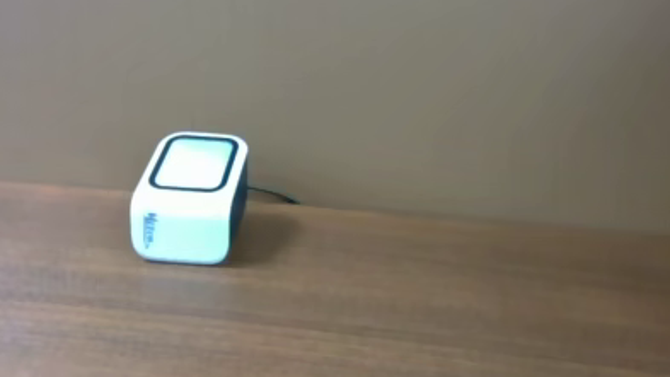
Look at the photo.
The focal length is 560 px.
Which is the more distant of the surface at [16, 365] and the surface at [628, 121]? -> The surface at [628, 121].
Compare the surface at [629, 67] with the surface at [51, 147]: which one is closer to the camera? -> The surface at [629, 67].
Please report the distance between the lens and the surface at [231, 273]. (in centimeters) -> 49.7 cm.
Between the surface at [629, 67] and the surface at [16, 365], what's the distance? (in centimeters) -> 59.7 cm.
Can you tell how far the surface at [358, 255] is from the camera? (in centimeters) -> 53.8 cm.
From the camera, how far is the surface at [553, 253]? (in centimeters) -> 55.8 cm.
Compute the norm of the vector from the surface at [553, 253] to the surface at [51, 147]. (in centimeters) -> 57.3 cm.
